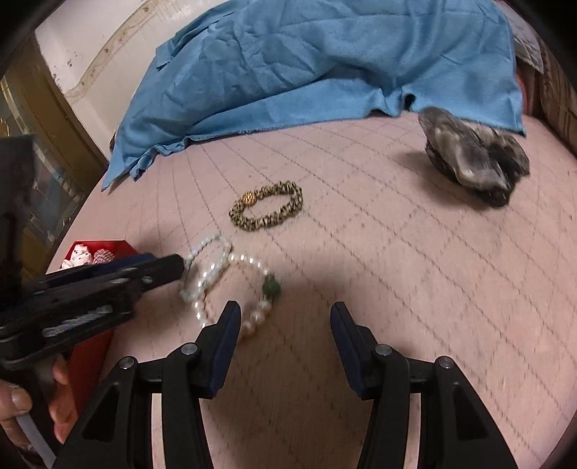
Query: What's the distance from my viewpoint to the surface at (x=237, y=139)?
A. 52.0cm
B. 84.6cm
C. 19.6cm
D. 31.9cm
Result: D. 31.9cm
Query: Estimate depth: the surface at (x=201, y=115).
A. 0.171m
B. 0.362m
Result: B. 0.362m
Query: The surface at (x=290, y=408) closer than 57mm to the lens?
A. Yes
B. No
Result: B. No
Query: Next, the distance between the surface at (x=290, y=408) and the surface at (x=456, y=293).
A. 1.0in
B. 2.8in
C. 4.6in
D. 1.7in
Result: C. 4.6in
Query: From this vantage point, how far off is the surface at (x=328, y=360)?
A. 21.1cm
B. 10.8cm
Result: B. 10.8cm
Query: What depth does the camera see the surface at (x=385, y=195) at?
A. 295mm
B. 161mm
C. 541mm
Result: B. 161mm
